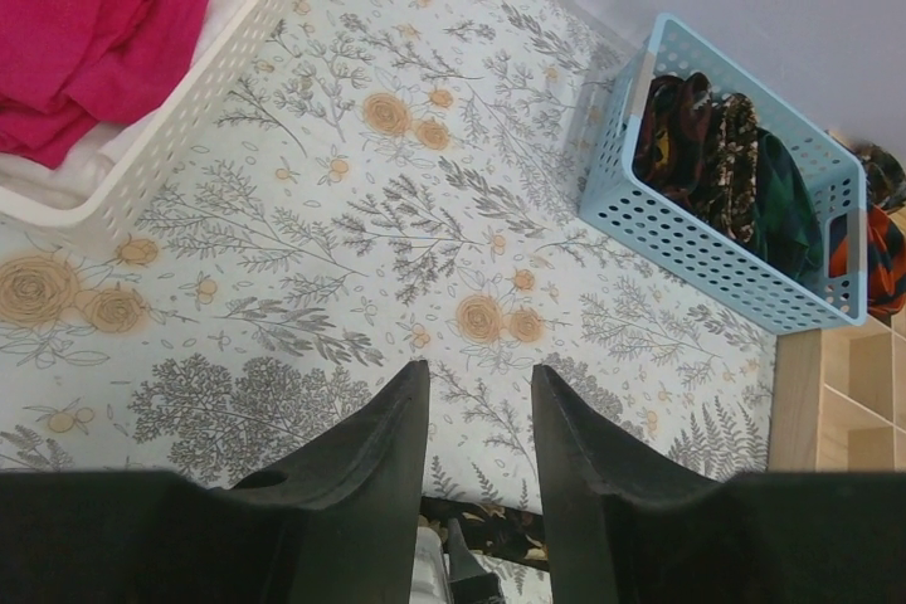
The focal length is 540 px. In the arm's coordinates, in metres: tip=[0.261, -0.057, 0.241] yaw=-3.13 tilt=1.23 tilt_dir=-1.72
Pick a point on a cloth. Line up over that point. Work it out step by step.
Cloth: pixel (89, 63)
Going straight down, the gripper lands at: (331, 440)
Error right in the image ≈ -0.161 m
Error up in the image ≈ 0.192 m
Image right, in the arm's axes = (cos(yaw), sin(yaw)) = (cos(-3.13), sin(-3.13)) = (-1.000, -0.012)
Image up, in the arm's axes = (-sin(yaw), cos(yaw)) = (0.012, -1.000)
Move = error right × image right + error up × image up = -0.161 × (-1.000, -0.012) + 0.192 × (0.012, -1.000) = (0.163, -0.190) m
New position = tip + move = (0.261, -0.057) + (0.163, -0.190) = (0.424, -0.247) m
Length of the move = √(0.163² + (-0.190)²) = 0.250 m
Lined up to begin with (within 0.02 m)? 0.250 ≥ 0.02, so no
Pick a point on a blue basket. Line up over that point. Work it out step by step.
Blue basket: pixel (627, 210)
Going straight down, the gripper lands at: (331, 440)
Error right in the image ≈ 0.217 m
Error up in the image ≈ 0.195 m
Image right, in the arm's axes = (cos(yaw), sin(yaw)) = (cos(-3.13), sin(-3.13)) = (-1.000, -0.012)
Image up, in the arm's axes = (-sin(yaw), cos(yaw)) = (0.012, -1.000)
Move = error right × image right + error up × image up = 0.217 × (-1.000, -0.012) + 0.195 × (0.012, -1.000) = (-0.215, -0.198) m
New position = tip + move = (0.261, -0.057) + (-0.215, -0.198) = (0.046, -0.255) m
Length of the move = √((-0.215)² + (-0.198)²) = 0.292 m
Lined up to begin with (within 0.02 m)? 0.292 ≥ 0.02, so no
